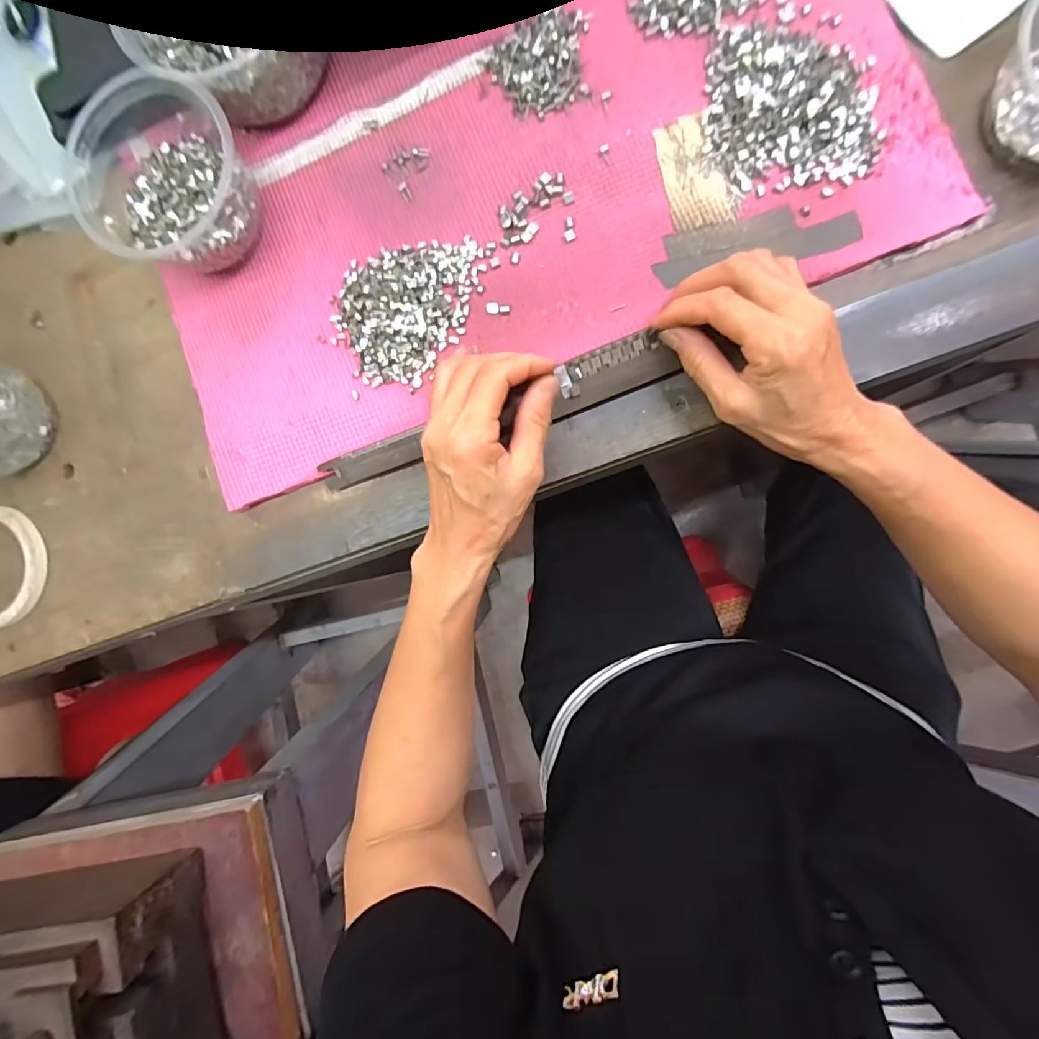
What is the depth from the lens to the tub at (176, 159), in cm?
33.4
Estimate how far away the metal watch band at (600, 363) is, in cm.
31.3
